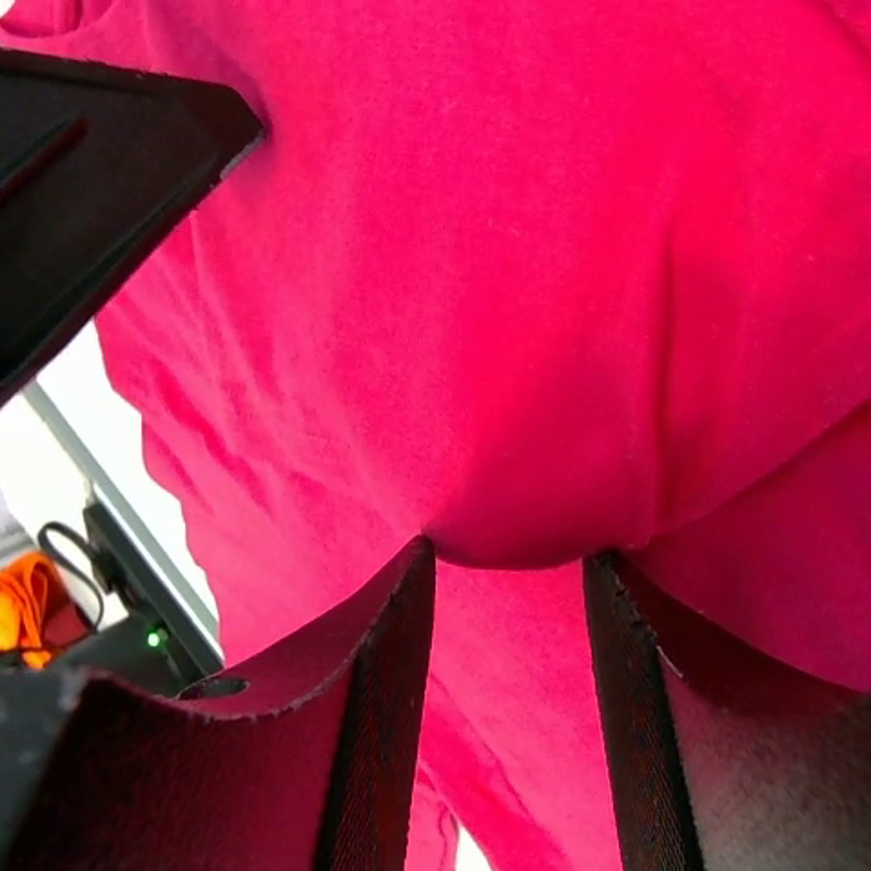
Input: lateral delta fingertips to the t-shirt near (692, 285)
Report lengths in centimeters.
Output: 2.7 to the right
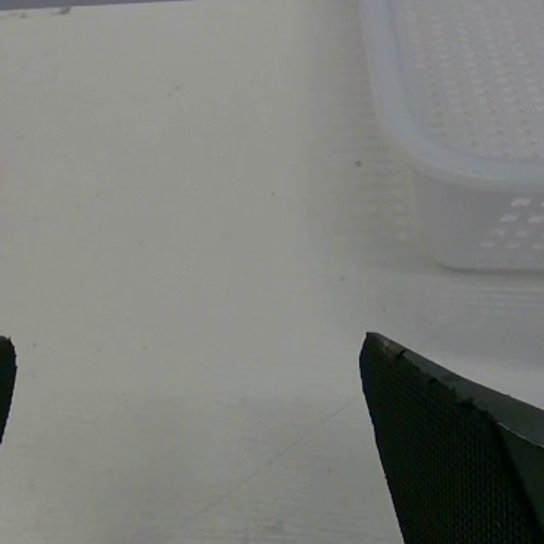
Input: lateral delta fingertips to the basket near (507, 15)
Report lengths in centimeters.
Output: 22.4 to the right
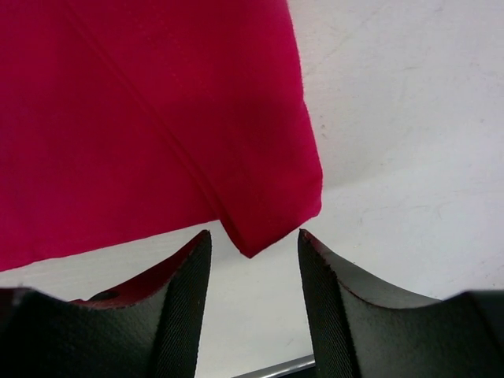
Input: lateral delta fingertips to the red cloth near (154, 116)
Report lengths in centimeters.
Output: 3.9 to the left
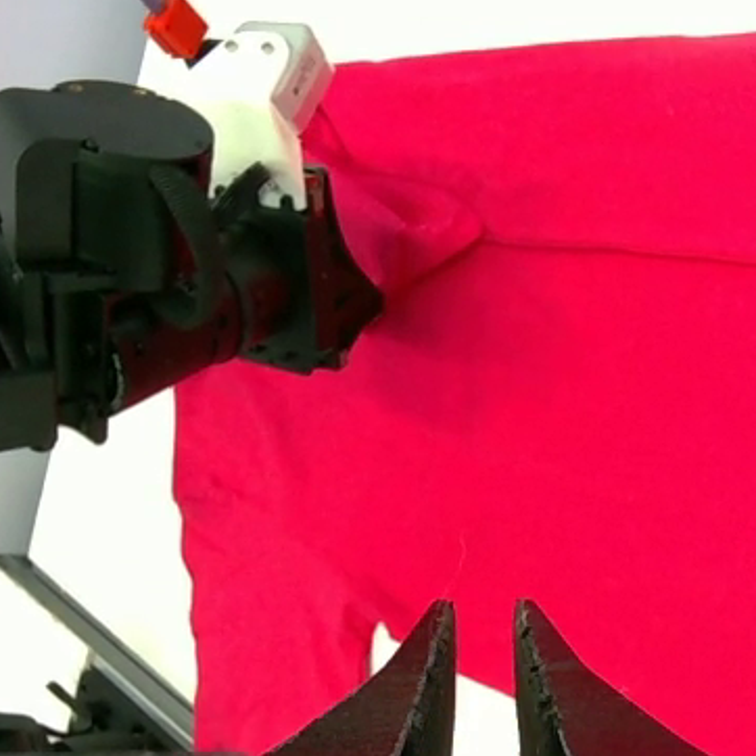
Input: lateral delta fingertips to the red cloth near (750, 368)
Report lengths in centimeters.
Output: 11.9 to the right
